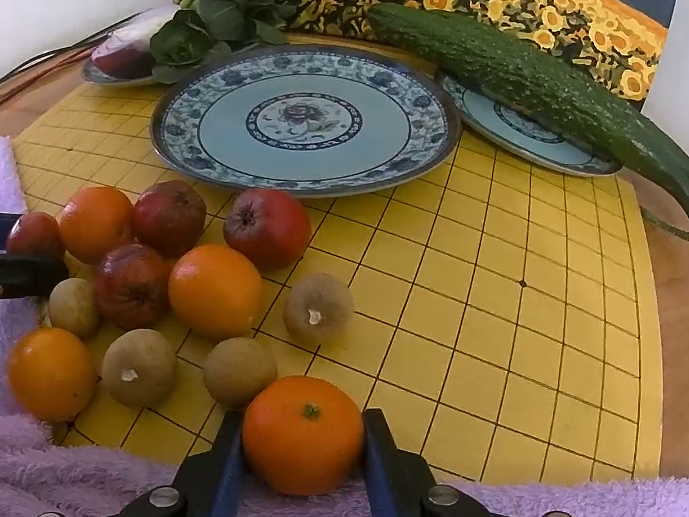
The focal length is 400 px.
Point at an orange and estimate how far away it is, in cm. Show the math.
Location: (303, 434)
Edges: (252, 401), (350, 469)
Apparent span = √((350 − 252)² + (469 − 401)²) = 119 px
True span ≈ 3.2 cm
Distance from the camera = focal length × true span ÷ apparent span = 400 × 3.2 ÷ 119 = 10.8 cm
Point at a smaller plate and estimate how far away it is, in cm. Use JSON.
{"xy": [493, 120], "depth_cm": 21.9}
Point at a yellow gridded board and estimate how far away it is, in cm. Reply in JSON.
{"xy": [504, 332], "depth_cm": 14.6}
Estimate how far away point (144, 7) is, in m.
0.359
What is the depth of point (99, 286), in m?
0.130
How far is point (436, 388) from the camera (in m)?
0.135
